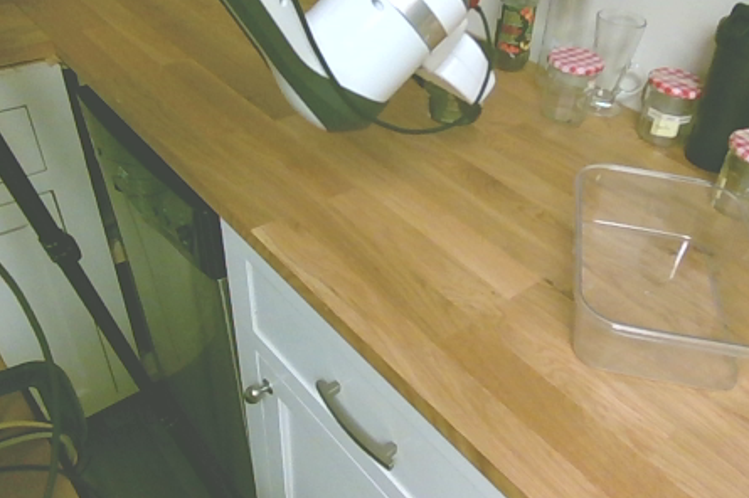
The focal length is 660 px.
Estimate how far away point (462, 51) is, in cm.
63.7
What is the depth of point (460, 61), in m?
0.638
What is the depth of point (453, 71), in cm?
63.9
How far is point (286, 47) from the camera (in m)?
0.464
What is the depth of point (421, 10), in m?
0.506
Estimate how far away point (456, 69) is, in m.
0.639
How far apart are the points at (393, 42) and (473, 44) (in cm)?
15.1
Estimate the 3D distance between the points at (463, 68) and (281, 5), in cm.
23.8
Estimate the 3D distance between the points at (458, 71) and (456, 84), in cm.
1.4
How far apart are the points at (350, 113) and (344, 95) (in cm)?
1.6
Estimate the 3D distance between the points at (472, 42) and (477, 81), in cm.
4.0
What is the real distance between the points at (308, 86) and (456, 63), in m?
0.190
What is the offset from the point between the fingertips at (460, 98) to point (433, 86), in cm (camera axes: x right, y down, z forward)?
-3.4, -1.5, 0.3
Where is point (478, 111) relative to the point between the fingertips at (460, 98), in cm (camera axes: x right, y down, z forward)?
2.2, 2.2, -2.7
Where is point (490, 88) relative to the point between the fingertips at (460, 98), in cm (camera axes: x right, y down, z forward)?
2.7, 1.8, -14.6
